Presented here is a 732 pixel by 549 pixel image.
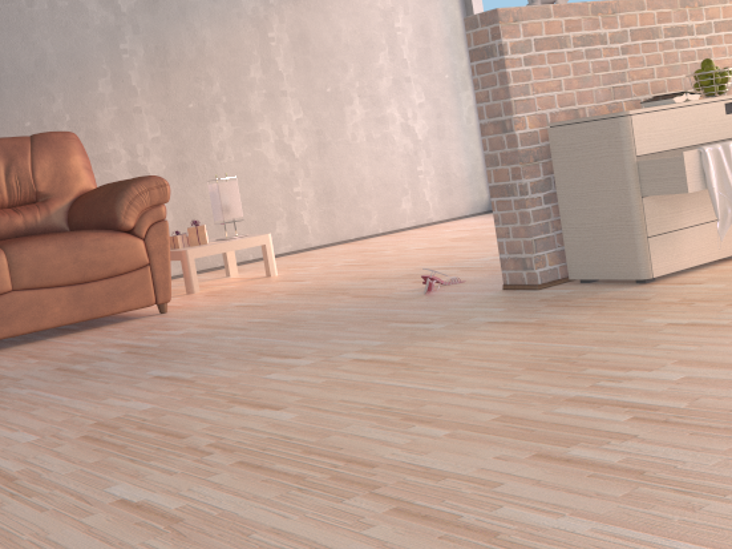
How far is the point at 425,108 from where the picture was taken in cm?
864

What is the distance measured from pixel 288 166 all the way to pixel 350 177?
49 cm

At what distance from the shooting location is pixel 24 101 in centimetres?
704

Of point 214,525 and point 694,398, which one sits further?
point 694,398

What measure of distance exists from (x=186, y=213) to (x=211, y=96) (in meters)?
0.78

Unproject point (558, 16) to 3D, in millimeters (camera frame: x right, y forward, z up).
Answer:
(738, 4462, 988)

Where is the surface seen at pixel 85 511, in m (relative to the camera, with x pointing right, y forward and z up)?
(-0.55, 2.37, -0.47)

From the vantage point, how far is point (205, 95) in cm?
767

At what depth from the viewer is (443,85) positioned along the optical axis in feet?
28.7

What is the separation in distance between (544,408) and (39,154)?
13.6 ft

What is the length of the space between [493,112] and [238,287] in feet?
7.65

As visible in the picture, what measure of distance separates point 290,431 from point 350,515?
73cm

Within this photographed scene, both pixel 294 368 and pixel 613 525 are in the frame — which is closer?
pixel 613 525

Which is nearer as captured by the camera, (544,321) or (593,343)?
(593,343)

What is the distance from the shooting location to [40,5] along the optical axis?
7.09 m

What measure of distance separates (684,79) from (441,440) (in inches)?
115

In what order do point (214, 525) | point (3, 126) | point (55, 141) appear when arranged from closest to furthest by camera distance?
point (214, 525)
point (55, 141)
point (3, 126)

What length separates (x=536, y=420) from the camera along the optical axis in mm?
2471

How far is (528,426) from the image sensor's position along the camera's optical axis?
2.44 meters

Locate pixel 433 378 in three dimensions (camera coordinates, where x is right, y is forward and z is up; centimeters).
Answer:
(18, 309, -27)

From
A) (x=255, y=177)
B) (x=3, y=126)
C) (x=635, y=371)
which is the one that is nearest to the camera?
(x=635, y=371)

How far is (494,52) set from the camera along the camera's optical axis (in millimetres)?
4349

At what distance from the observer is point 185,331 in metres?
4.87
